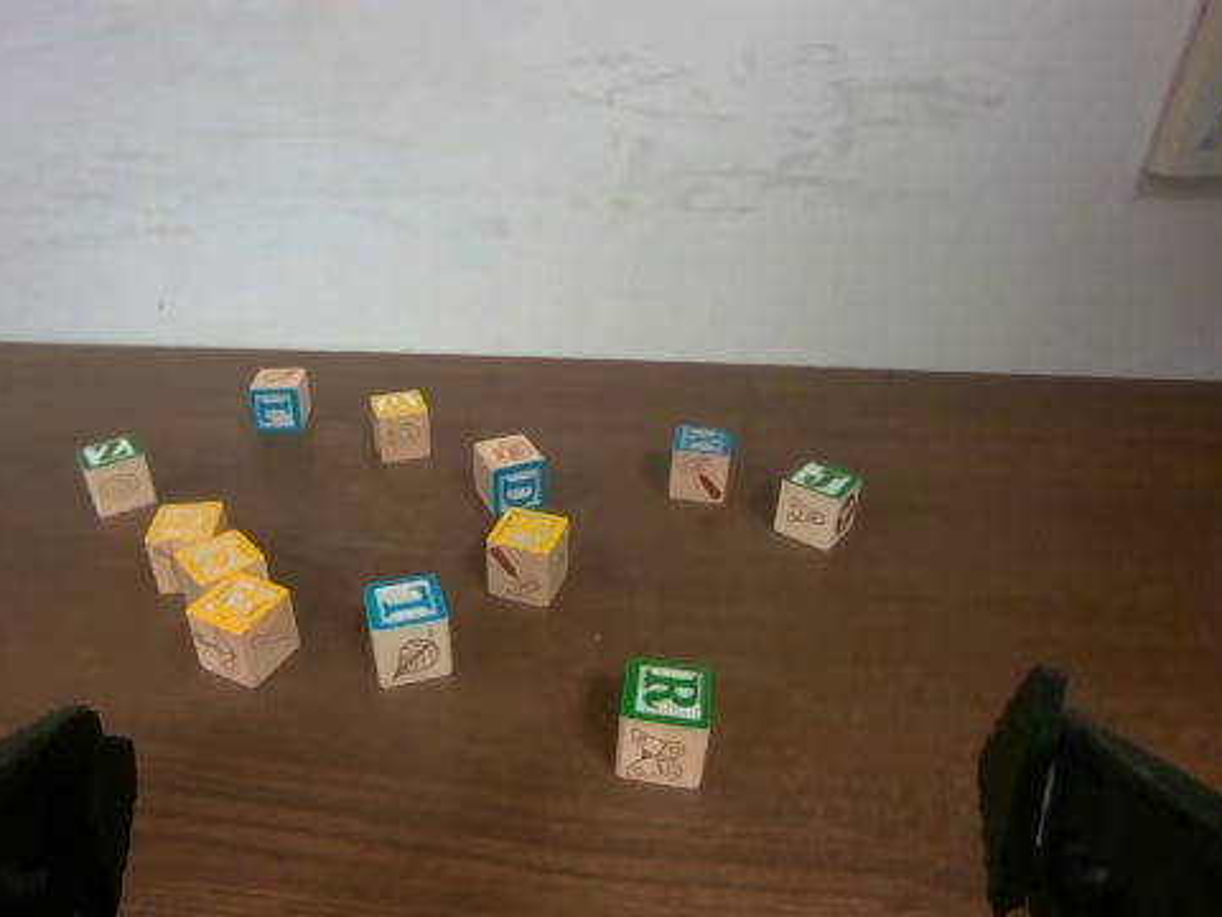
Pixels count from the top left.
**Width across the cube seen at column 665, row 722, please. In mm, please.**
29 millimeters

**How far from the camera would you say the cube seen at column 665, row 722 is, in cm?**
27.9 centimeters

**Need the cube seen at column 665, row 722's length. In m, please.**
0.042 meters

